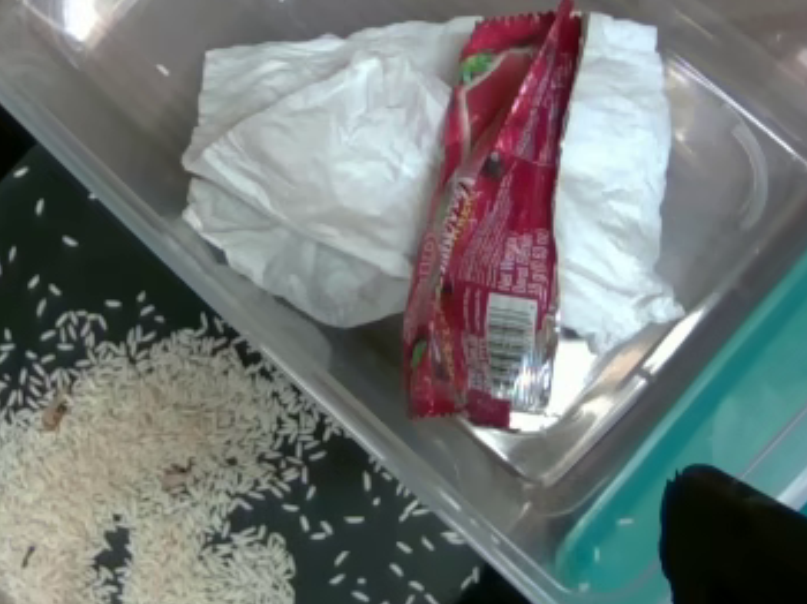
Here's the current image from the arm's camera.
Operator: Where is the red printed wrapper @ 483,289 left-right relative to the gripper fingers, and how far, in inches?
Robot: 2 in to the right
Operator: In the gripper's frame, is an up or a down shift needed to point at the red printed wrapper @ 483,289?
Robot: Down
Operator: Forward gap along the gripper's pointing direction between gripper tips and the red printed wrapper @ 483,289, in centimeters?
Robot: Roughly 14 cm
